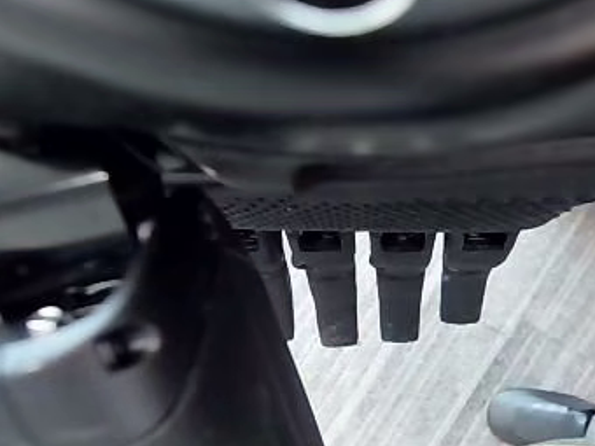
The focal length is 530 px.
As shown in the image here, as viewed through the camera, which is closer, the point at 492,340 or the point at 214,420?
the point at 214,420

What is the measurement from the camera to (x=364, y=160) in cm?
5.8

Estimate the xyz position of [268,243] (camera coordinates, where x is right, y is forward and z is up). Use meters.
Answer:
(-0.007, 0.138, -0.006)

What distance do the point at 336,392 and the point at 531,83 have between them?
2.177 ft

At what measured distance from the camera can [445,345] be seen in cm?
62.0

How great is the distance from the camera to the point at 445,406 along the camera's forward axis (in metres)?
0.608

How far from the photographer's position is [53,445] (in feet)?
0.154

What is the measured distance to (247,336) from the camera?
6.2 cm

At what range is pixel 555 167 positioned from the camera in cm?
6.1

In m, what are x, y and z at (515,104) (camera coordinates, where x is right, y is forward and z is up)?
(0.021, 0.050, 0.012)

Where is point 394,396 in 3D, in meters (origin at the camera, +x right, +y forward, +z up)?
(0.120, 0.636, -0.217)

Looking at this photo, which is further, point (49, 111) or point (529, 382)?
point (529, 382)

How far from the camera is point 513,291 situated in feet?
1.961

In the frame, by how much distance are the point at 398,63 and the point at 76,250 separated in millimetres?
35

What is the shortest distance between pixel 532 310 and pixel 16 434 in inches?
24.52

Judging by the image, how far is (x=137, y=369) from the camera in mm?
49

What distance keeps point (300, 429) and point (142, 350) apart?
0.027 meters

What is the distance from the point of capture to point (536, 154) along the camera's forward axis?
0.058 metres

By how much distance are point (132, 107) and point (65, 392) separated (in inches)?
1.00
